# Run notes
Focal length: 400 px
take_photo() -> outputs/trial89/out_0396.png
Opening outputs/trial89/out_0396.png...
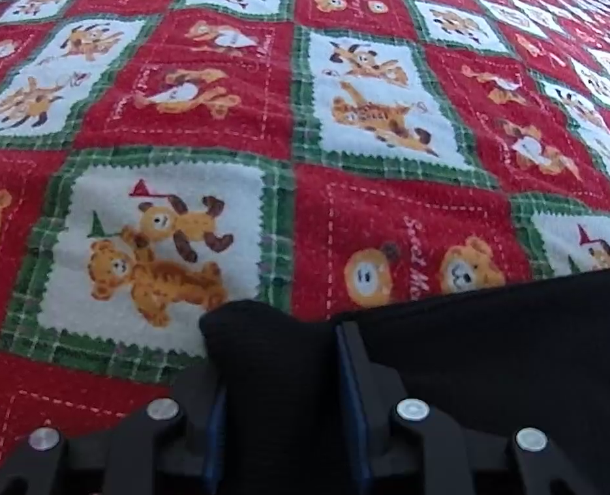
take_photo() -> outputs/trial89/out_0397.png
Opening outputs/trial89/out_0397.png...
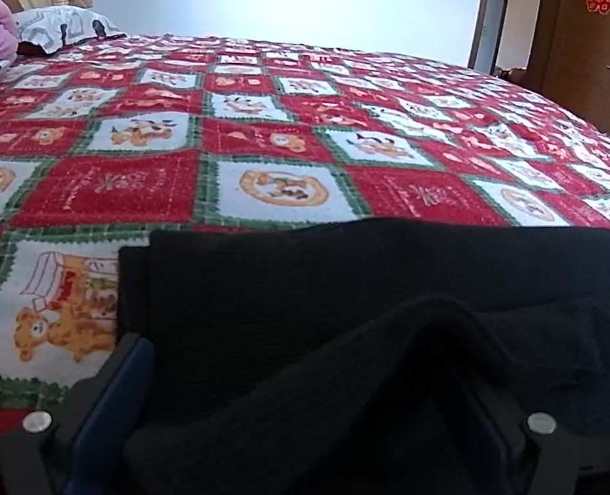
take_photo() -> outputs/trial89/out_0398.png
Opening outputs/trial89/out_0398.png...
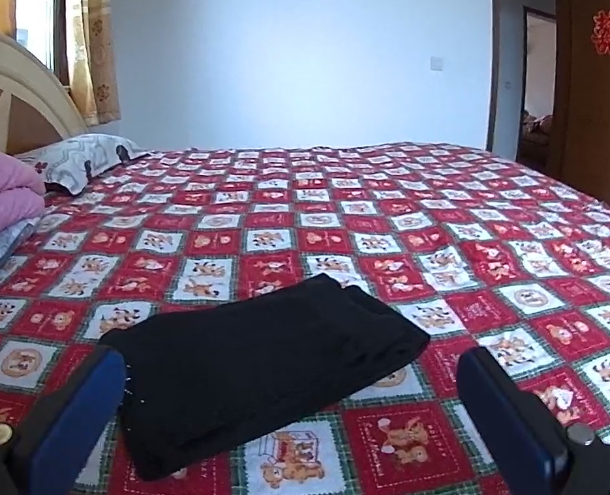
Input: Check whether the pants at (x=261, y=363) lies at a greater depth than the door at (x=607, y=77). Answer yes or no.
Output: no
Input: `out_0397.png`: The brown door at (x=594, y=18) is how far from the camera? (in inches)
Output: Its depth is about 77.0 inches.
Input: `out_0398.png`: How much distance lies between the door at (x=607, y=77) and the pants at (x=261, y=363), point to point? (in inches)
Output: They're about 120.9 inches apart.
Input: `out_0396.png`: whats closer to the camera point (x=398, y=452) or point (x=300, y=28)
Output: Point (x=398, y=452), I think.
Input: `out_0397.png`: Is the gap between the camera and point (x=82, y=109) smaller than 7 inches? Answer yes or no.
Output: no
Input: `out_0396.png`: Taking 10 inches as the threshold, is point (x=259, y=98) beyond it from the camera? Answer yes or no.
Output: no
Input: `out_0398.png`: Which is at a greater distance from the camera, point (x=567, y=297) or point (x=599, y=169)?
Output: Point (x=599, y=169) is farther.
